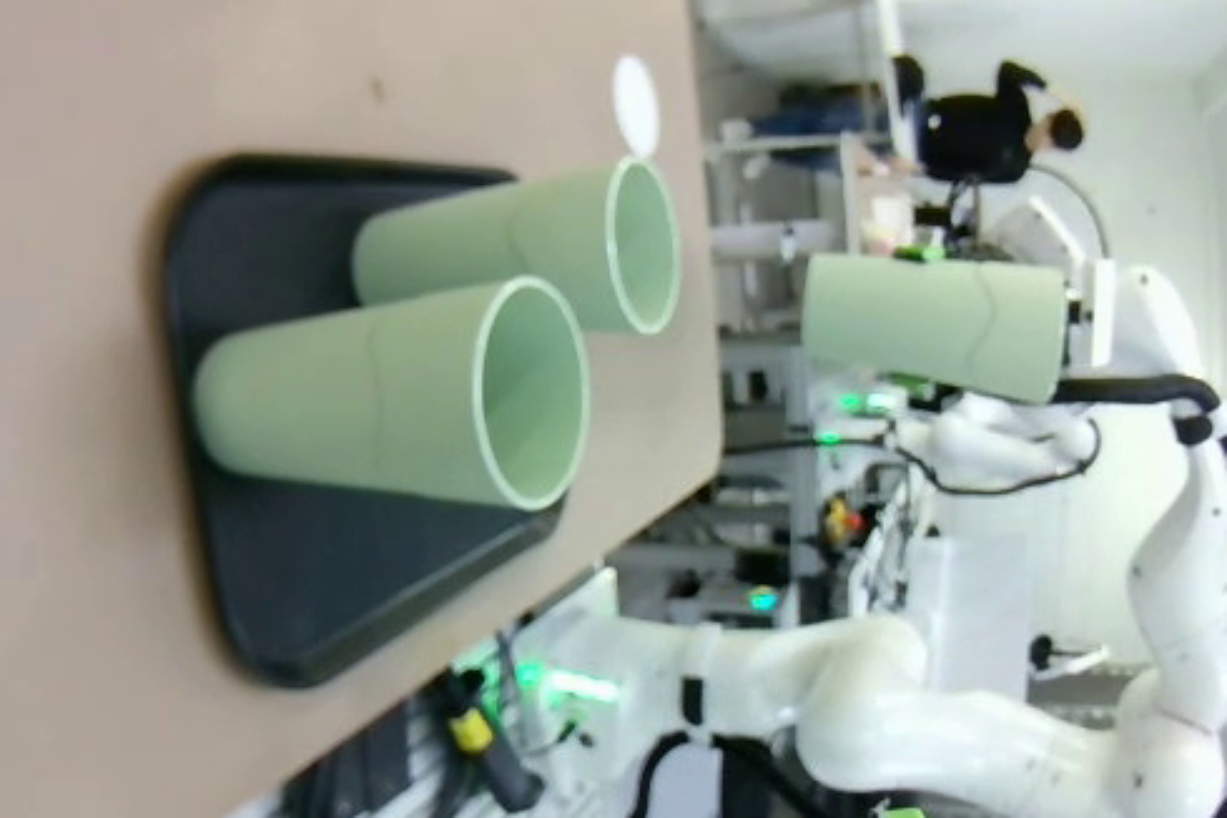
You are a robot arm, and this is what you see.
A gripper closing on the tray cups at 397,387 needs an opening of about 74 millimeters.
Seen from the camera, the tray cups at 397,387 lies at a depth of 319 millimeters.
